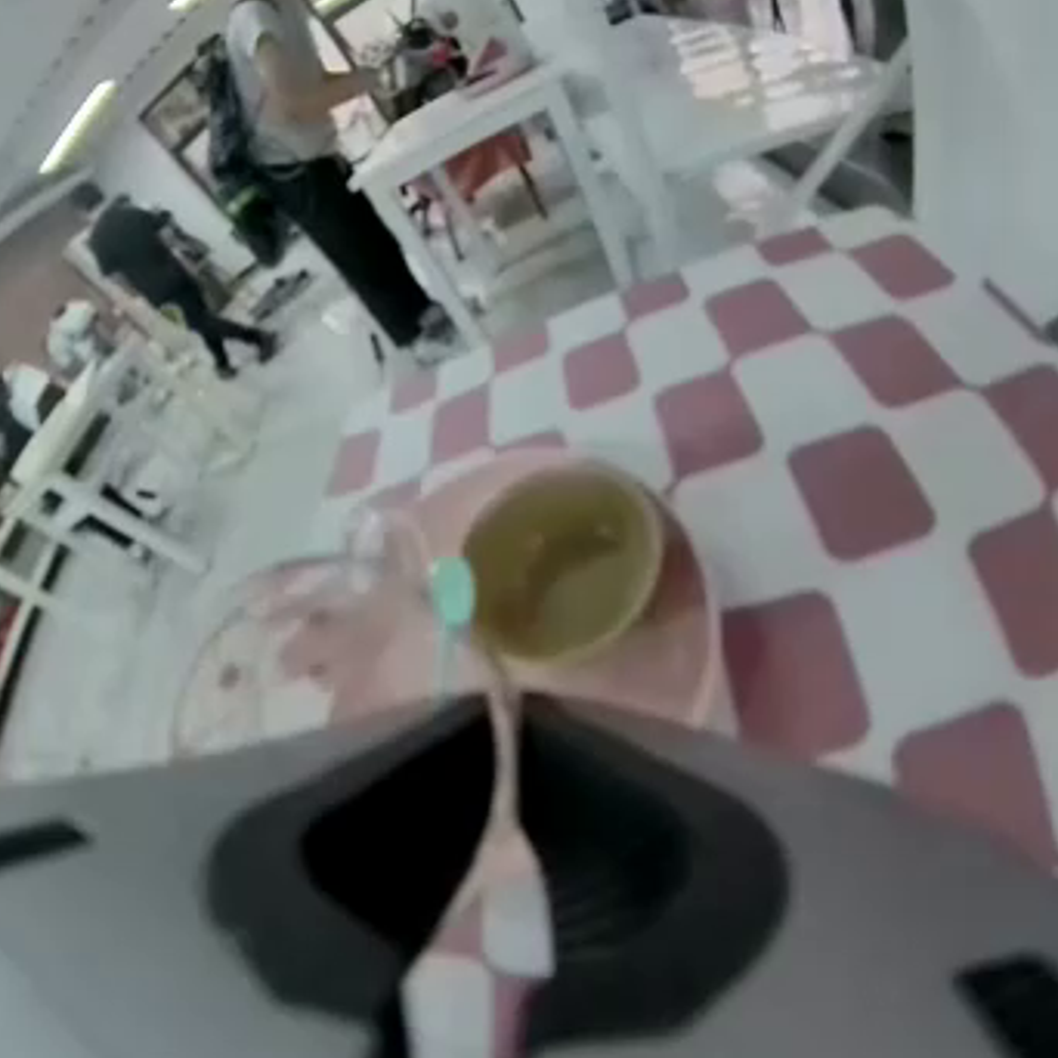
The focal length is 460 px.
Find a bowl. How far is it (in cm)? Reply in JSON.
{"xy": [567, 552], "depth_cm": 28.8}
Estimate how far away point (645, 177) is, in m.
0.609
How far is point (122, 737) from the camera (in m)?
1.446
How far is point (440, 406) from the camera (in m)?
0.458
